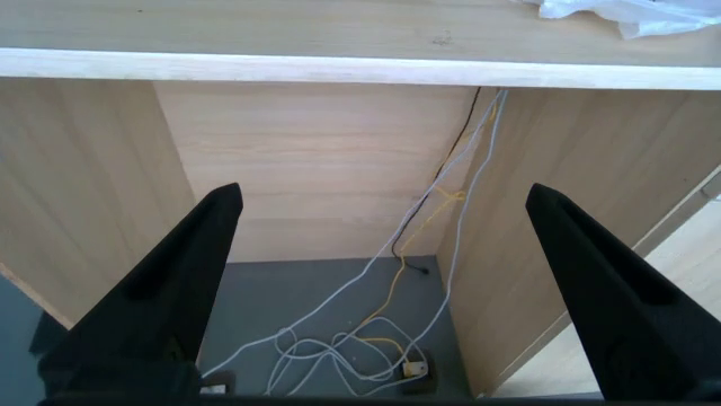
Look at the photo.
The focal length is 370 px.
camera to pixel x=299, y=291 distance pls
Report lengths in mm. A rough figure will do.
Approx. 1228 mm
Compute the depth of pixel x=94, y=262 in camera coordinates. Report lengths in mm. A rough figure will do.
Approx. 576 mm
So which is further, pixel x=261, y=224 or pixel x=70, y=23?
Pixel x=261, y=224
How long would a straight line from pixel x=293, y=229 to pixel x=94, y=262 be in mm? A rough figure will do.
Approx. 635 mm
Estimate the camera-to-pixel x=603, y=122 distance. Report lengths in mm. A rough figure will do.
Approx. 576 mm
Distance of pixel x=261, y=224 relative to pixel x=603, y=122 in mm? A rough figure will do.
Approx. 905 mm
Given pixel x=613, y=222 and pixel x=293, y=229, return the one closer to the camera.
Pixel x=613, y=222
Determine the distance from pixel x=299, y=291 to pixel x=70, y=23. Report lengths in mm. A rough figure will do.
Approx. 1057 mm
